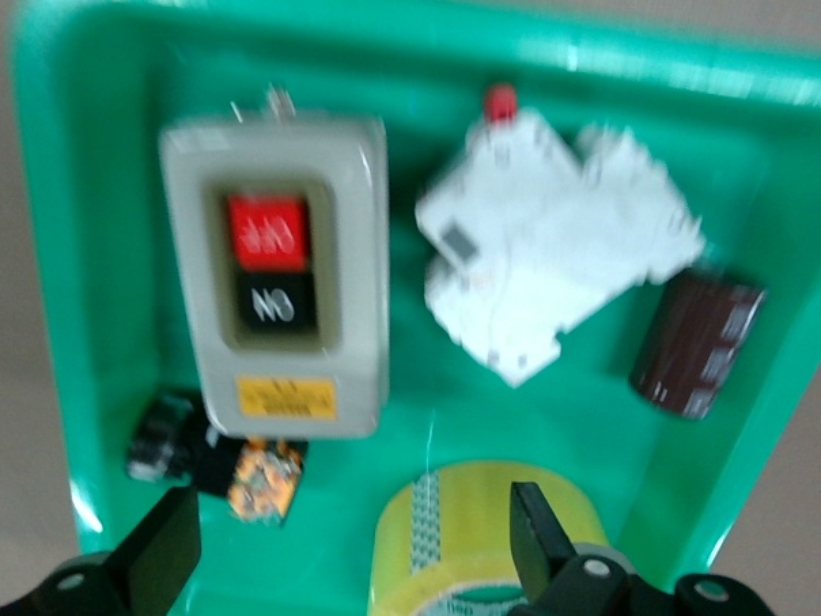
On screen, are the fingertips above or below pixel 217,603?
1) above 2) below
1
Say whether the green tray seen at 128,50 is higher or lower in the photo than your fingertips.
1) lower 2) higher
2
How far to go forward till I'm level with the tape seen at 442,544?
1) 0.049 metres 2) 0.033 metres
2
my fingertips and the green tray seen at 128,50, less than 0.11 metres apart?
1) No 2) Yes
1
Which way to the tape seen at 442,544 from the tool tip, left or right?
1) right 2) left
1
